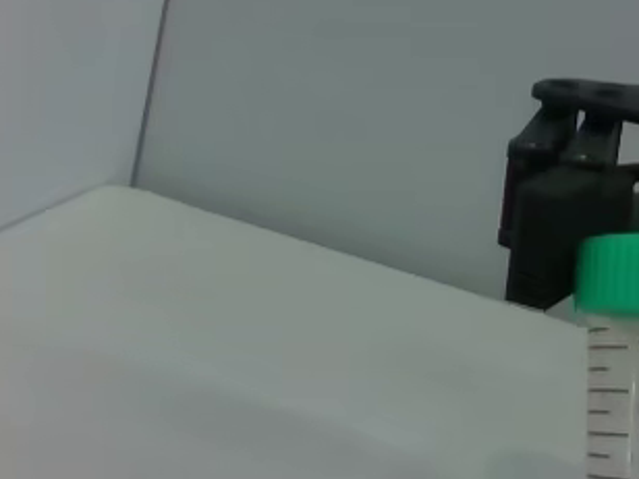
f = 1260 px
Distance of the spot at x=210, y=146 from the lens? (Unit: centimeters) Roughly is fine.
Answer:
84 centimeters
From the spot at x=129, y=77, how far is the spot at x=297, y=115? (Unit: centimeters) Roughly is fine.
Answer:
11 centimeters
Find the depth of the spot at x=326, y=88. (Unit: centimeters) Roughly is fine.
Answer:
81 centimeters
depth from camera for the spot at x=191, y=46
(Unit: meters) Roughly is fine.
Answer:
0.83 meters
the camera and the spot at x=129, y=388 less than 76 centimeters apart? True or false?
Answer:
True
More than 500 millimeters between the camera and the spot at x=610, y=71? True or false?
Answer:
True
